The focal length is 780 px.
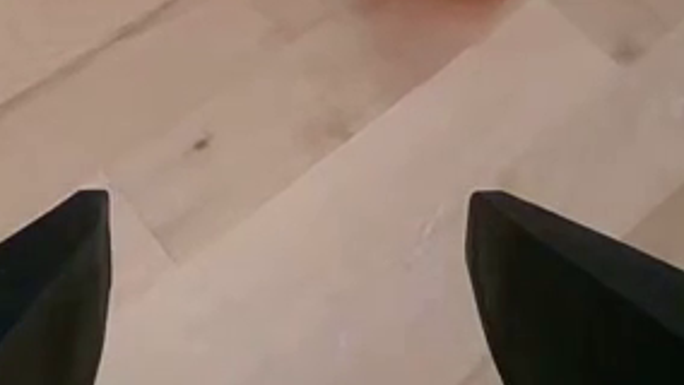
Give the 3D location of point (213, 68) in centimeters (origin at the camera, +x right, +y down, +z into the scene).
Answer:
(-5.3, -5.1, 31.3)

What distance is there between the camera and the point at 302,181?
30.5cm

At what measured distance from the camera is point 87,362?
0.091 metres

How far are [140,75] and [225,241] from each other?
77 mm

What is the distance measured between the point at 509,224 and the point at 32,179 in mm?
233

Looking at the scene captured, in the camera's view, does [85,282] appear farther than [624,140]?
No

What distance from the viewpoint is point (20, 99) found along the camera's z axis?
295 millimetres

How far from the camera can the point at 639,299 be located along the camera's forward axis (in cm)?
7.9

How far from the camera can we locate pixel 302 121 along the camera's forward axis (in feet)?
1.025

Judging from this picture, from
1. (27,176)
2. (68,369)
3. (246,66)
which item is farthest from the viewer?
(246,66)

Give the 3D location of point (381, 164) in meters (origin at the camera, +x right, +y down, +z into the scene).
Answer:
(0.014, -0.011, 0.313)

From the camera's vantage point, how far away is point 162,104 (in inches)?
11.99

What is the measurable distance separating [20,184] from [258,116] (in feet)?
0.317

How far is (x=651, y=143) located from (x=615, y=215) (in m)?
0.037

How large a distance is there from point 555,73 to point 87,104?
0.194 meters

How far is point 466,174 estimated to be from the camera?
1.041ft

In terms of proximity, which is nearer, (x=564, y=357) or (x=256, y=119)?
(x=564, y=357)

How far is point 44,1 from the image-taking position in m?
0.310

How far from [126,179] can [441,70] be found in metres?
0.137

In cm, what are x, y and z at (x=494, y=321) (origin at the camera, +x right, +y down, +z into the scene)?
(1.9, 1.6, 10.5)

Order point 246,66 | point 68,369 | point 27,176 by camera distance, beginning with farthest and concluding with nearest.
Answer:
point 246,66
point 27,176
point 68,369

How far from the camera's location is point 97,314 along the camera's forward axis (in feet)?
0.306

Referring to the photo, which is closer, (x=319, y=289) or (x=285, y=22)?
(x=319, y=289)
